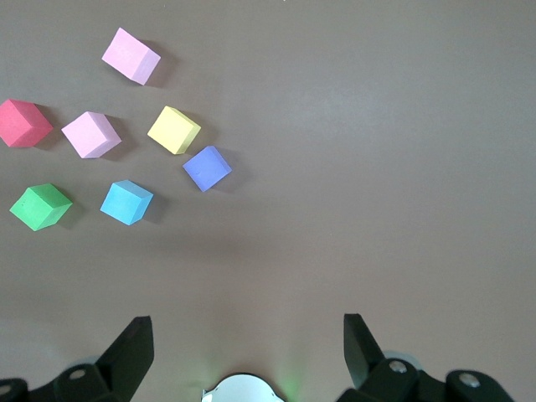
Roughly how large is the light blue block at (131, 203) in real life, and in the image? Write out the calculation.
True size ≈ 7.6 cm
Opposite edges: (108, 192), (145, 211)
Size in pixels = √((145 − 108)² + (211 − 192)²) = 42 px
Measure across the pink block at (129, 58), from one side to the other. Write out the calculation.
True size ≈ 6.2 cm
Opposite edges: (120, 72), (141, 43)
Size in pixels = √((141 − 120)² + (72 − 43)²) = 36 px
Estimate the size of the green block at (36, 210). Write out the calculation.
True size ≈ 8.4 cm
Opposite edges: (26, 223), (56, 188)
Size in pixels = √((56 − 26)² + (223 − 188)²) = 46 px
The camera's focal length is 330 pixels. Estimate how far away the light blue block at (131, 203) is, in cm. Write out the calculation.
Distance from the camera = focal length × true size / size in pixels = 330 × 7.6 / 42 = 59.7 cm
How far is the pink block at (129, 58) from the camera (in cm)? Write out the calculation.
Distance from the camera = focal length × true size / size in pixels = 330 × 6.2 / 36 = 56.8 cm
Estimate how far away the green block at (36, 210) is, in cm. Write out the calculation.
Distance from the camera = focal length × true size / size in pixels = 330 × 8.4 / 46 = 60.3 cm
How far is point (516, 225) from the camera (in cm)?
64.5
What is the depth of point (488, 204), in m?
0.64
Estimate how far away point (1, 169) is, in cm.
65.3
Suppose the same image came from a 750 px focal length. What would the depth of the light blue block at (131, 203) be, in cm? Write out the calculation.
Distance from the camera = focal length × true size / size in pixels = 750 × 7.6 / 42 = 135.7 cm
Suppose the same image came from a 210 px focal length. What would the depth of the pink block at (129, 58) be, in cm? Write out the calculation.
Distance from the camera = focal length × true size / size in pixels = 210 × 6.2 / 36 = 36.2 cm
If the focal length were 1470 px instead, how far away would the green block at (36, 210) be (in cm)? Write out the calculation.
Distance from the camera = focal length × true size / size in pixels = 1470 × 8.4 / 46 = 268.4 cm
